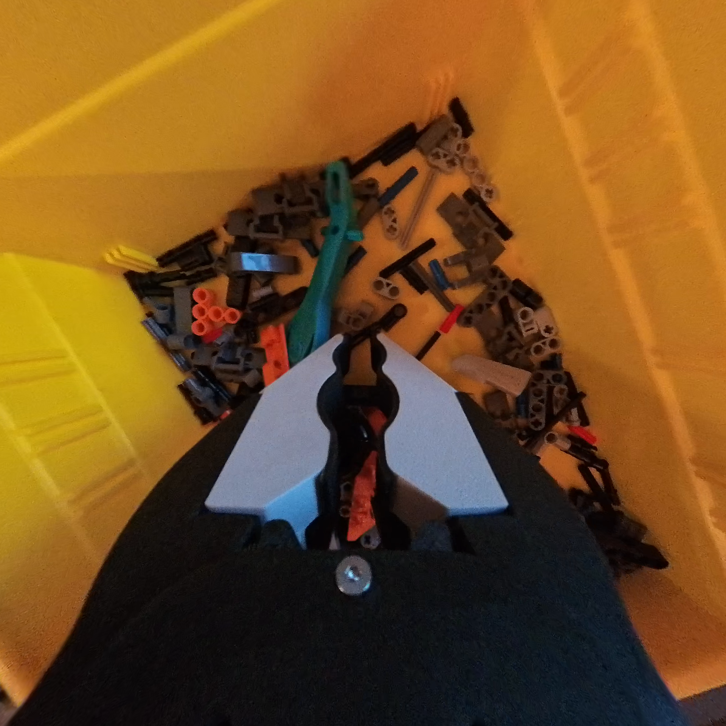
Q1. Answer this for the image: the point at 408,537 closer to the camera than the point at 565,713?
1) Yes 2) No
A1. 2

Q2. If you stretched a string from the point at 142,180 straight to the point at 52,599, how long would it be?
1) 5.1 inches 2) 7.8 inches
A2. 1

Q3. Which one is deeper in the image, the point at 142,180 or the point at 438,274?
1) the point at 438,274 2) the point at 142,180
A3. 1

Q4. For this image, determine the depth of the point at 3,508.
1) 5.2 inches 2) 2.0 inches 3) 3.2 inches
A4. 3

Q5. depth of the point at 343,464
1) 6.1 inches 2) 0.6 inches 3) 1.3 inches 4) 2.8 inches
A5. 1

